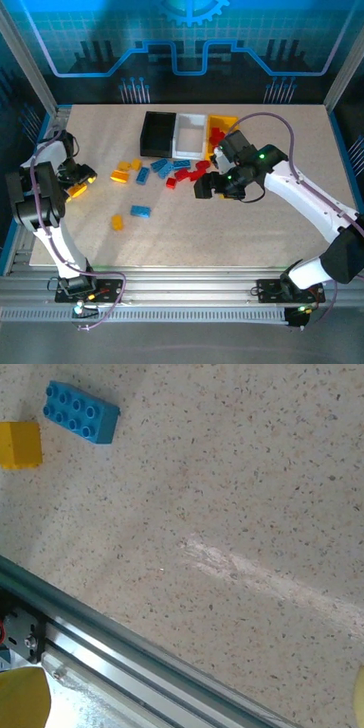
Which is the more faraway one, the metal rail at (127, 648) or the spot at pixel (221, 558)?
Options: the spot at pixel (221, 558) | the metal rail at (127, 648)

the metal rail at (127, 648)

Tell me the distance from the camera to the spot at pixel (310, 484).
Options: 36.9 centimeters | 15.7 centimeters | 24.1 centimeters

24.1 centimeters

Based on this photo, what's the distance between the metal rail at (127, 648) and the spot at pixel (221, 558)?
Options: 15.6 centimeters | 9.0 centimeters

15.6 centimeters

Which of these is closer to the viewer: the spot at pixel (101, 628) or the spot at pixel (163, 617)?
Options: the spot at pixel (101, 628) | the spot at pixel (163, 617)

the spot at pixel (163, 617)

Work out how far the spot at pixel (254, 384) is from the camera's viewpoint.
Options: 11.7 centimeters | 24.5 centimeters | 51.0 centimeters

24.5 centimeters

Using depth, how far is the spot at pixel (310, 484) from the spot at pixel (248, 428)?
Options: 5.8 centimeters | 9.4 centimeters | 3.5 centimeters

5.8 centimeters

